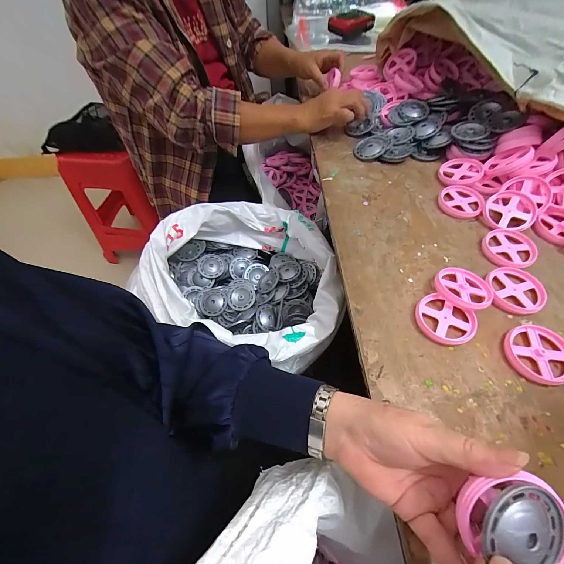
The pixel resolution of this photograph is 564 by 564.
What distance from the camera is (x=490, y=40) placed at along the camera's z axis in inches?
19.33

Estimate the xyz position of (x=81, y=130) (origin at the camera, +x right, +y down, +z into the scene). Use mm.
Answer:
(-680, -515, 991)

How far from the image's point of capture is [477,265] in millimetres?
392

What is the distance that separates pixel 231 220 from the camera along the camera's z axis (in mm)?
643

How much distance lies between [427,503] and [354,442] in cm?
6.6

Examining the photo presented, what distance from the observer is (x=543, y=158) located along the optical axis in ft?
1.484

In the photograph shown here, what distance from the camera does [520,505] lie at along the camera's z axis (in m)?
0.177

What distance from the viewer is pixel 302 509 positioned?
243 millimetres

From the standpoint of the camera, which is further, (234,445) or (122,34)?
(122,34)

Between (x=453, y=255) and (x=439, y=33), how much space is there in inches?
22.36

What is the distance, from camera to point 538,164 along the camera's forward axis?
1.449 ft

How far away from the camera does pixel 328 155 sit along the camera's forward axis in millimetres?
539

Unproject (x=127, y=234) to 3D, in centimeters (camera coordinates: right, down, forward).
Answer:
(-61.3, -19.0, 115.7)

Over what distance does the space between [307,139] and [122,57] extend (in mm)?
499

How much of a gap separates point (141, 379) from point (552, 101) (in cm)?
62.6

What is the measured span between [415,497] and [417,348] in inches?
5.76

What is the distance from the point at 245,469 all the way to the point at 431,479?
0.204 metres

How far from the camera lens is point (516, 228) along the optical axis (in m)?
0.417

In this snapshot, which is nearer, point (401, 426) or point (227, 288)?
point (401, 426)

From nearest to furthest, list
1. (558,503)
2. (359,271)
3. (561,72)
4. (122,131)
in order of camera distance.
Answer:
(558,503), (359,271), (561,72), (122,131)

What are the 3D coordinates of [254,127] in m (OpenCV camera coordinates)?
(-0.051, -0.291, 0.549)

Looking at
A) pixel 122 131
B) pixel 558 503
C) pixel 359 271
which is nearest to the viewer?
pixel 558 503

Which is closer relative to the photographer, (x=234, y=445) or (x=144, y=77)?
(x=234, y=445)
